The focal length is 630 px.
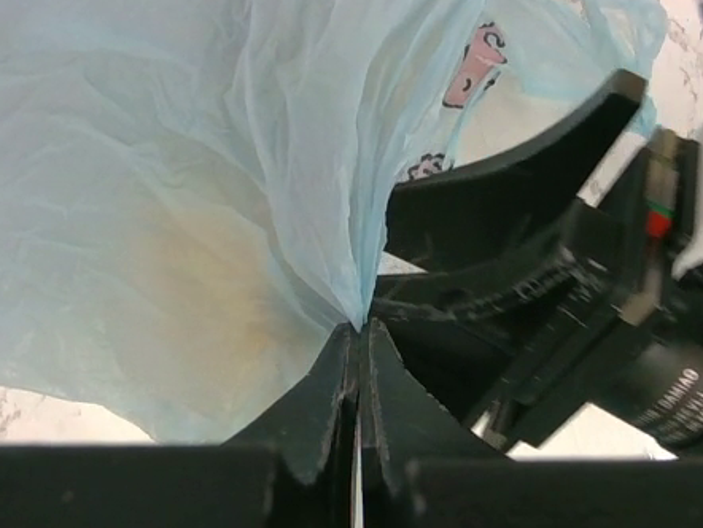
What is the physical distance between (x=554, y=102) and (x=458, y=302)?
9.77 inches

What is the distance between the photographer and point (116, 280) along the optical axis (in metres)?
0.309

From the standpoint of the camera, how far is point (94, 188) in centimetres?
30.3

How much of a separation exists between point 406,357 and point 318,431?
0.349ft

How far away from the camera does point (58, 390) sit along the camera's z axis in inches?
12.40

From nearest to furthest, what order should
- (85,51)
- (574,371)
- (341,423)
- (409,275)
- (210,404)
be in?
(341,423)
(574,371)
(409,275)
(85,51)
(210,404)

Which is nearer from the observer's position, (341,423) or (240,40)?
(341,423)

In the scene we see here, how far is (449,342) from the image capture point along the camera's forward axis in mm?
174

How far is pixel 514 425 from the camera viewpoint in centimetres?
18.5

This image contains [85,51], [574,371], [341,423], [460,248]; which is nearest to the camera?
[341,423]

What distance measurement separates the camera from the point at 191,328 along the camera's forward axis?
1.042 feet

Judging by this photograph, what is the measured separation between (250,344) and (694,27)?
0.336 meters

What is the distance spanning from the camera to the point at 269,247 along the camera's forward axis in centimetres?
31.0

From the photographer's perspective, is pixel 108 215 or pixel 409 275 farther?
pixel 108 215

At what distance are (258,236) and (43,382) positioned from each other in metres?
0.129

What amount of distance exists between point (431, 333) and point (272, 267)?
15.4 cm

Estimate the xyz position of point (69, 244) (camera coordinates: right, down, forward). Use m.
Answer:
(-0.136, -0.010, 0.303)

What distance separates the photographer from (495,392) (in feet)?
0.575

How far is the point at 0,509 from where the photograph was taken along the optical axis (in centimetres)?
3.2

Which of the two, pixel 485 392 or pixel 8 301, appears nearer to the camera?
pixel 485 392

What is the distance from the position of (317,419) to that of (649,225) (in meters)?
0.104

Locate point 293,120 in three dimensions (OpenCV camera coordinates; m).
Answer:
(-0.029, -0.072, 0.313)

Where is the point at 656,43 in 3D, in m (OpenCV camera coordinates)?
(0.186, -0.134, 0.371)
